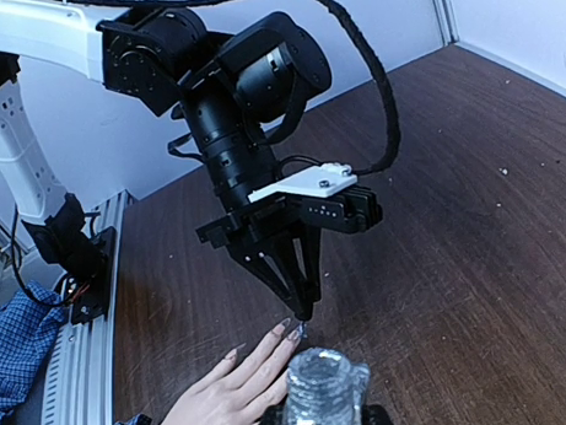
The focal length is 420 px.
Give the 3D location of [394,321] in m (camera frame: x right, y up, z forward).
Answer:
(0.102, -0.101, 0.366)

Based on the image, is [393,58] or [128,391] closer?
[128,391]

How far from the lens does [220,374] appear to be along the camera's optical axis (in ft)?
1.240

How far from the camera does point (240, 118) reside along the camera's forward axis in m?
0.325

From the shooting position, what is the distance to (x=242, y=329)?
43.2 cm

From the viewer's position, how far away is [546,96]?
496 mm

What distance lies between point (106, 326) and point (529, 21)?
764mm

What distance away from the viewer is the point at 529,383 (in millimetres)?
268

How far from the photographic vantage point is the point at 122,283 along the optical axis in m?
0.578

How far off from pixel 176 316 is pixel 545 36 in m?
0.651

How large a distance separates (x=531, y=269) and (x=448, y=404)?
0.490 feet

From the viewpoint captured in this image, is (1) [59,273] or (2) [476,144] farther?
(1) [59,273]

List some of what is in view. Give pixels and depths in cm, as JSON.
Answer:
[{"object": "open glittery polish bottle", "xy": [321, 404], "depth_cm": 7.2}]

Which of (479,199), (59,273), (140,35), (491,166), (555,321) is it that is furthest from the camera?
(59,273)

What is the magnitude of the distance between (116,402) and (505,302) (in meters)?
0.424

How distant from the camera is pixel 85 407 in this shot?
431 millimetres

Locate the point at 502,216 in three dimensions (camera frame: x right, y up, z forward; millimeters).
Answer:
(229, -5, 393)

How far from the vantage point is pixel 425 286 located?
37.8 centimetres
